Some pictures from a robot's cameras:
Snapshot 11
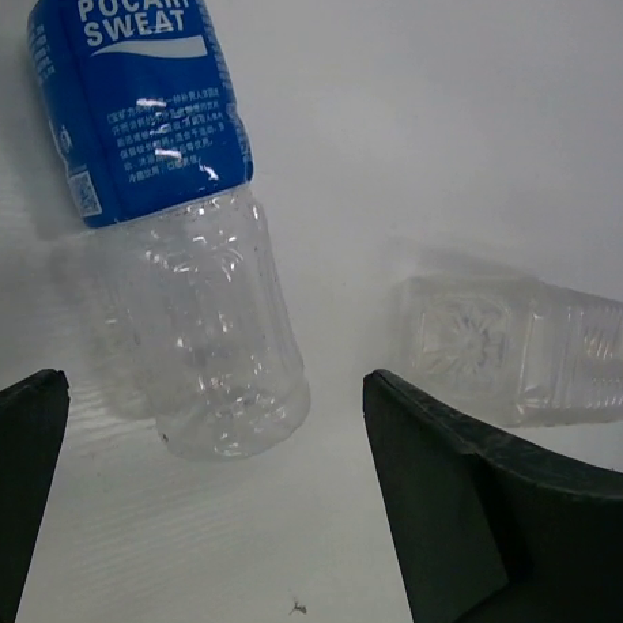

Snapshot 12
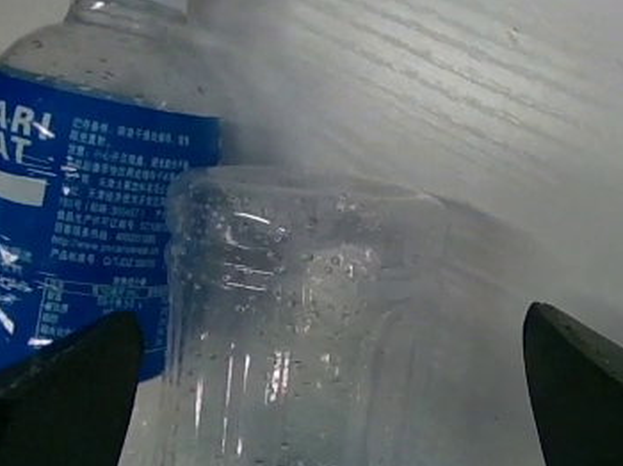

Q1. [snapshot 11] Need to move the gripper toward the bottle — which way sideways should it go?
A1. Right.

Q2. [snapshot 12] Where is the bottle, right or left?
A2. Left.

